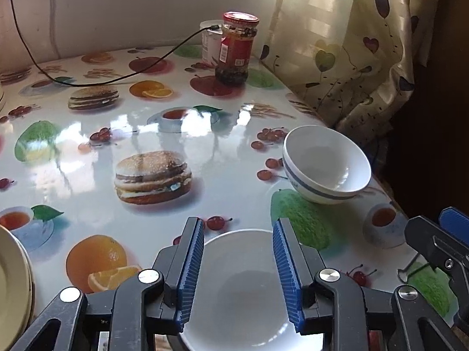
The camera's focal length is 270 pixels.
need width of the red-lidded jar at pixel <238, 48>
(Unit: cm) Approximately 5.7cm
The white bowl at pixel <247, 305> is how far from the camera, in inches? Approximately 6.9in
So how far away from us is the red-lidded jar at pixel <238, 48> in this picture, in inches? Approximately 17.8in
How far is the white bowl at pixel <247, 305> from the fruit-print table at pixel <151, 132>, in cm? Approximately 27.4cm
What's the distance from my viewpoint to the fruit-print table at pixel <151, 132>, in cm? Approximately 36.8cm
